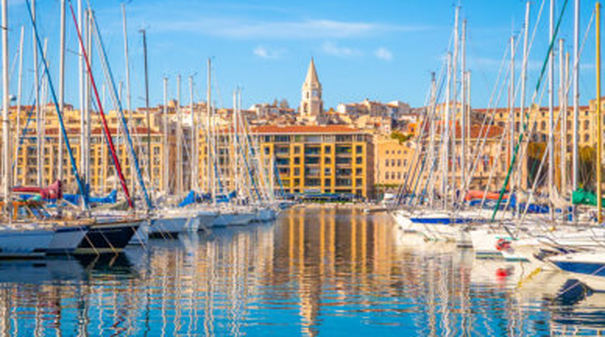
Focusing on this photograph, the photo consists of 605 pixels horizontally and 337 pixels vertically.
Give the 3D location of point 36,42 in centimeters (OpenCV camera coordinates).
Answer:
(-910, -430, 3525)

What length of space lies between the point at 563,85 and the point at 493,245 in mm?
6817

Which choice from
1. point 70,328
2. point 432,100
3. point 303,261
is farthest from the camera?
point 432,100

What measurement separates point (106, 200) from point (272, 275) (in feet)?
80.4

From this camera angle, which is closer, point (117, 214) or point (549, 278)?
point (549, 278)

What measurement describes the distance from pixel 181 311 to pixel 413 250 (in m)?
22.0

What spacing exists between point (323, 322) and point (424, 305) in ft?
12.2

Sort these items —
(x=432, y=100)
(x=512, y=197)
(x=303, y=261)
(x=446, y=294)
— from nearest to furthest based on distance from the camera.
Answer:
(x=446, y=294)
(x=303, y=261)
(x=512, y=197)
(x=432, y=100)

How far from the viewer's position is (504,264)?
1326 inches

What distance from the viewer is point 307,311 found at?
21.6m

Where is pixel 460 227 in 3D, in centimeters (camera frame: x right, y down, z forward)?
(637, 238, 4280)

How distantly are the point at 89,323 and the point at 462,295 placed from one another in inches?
377

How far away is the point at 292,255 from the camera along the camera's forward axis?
3969 cm

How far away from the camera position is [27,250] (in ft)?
107

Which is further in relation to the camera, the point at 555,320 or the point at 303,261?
the point at 303,261

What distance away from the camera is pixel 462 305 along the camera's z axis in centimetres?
2270

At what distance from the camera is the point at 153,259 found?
3514 cm

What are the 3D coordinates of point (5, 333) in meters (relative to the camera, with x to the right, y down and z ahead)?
(-5.11, 2.83, 17.53)

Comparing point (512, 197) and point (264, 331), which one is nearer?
point (264, 331)

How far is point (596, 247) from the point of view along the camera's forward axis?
27100mm

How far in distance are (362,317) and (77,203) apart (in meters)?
26.2

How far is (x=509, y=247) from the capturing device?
32.8m

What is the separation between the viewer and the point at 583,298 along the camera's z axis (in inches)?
935
